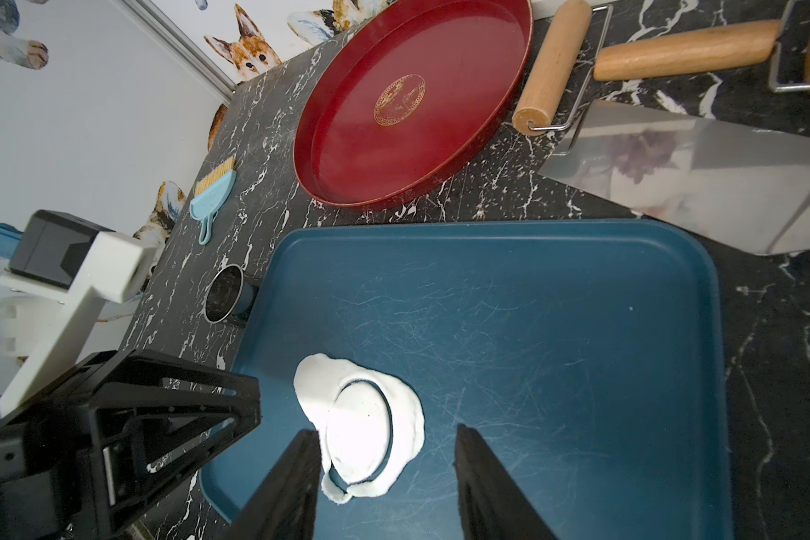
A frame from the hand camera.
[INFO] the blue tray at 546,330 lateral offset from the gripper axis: 102 millimeters to the right
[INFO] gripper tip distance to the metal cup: 351 millimeters
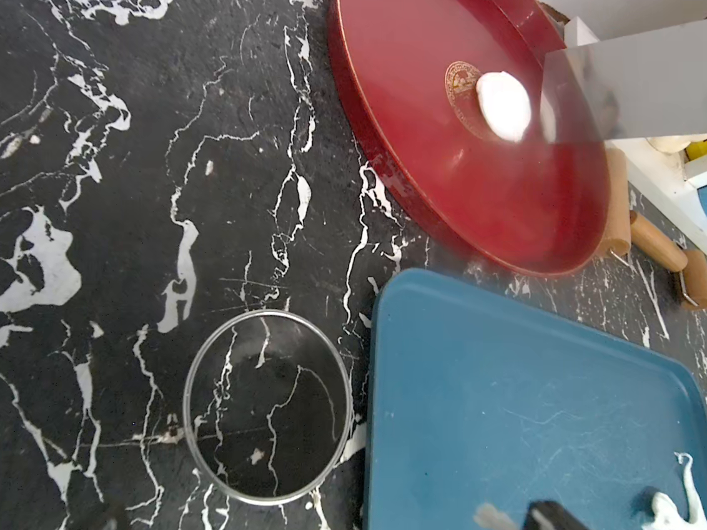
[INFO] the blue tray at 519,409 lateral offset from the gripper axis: 125 millimeters to the right
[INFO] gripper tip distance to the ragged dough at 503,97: 374 millimeters
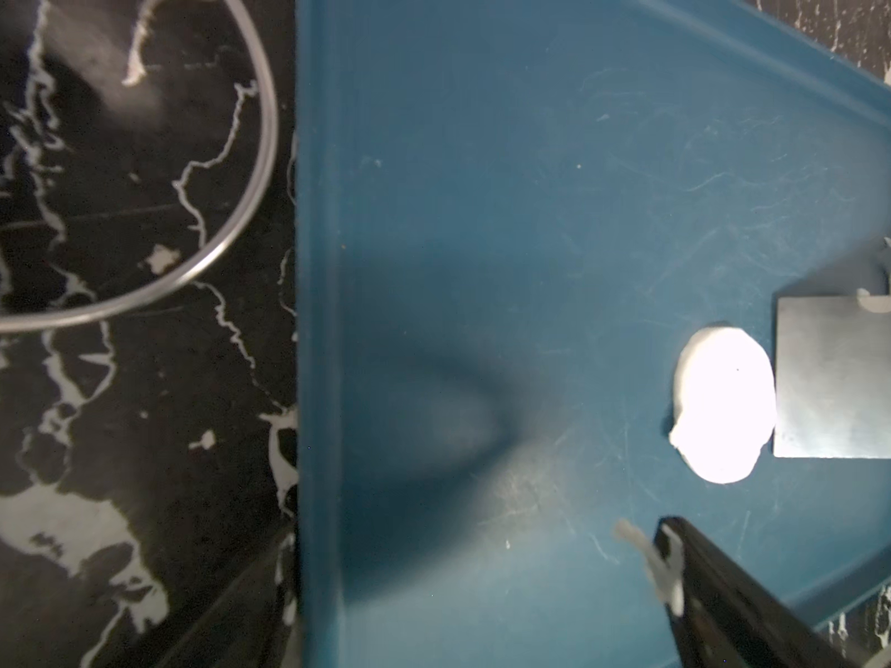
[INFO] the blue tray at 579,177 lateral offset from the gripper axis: 32 millimeters to the right
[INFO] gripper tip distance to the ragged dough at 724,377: 121 millimeters
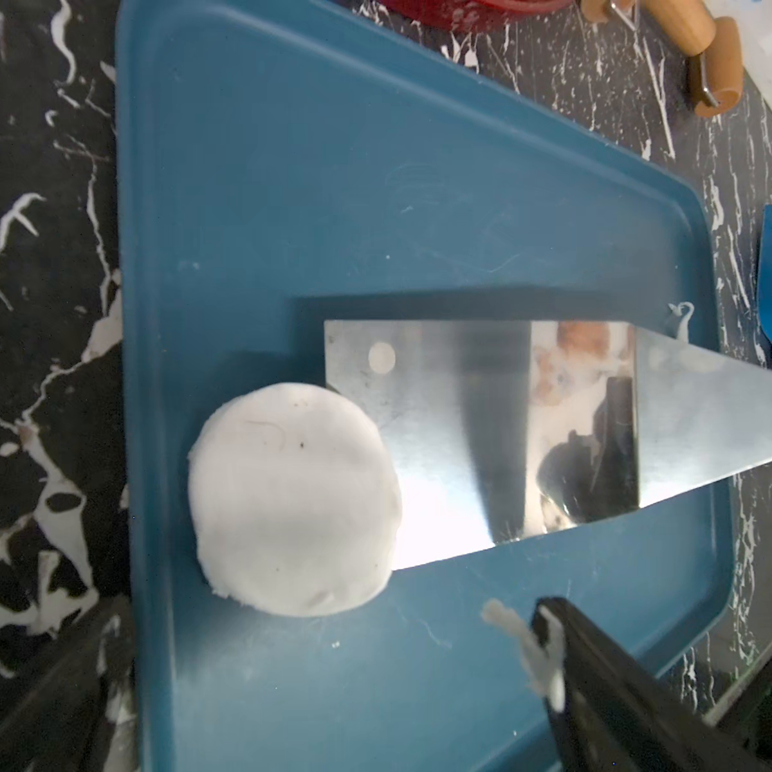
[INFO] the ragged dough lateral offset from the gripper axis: 10 millimeters to the left
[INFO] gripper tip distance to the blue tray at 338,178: 125 millimeters
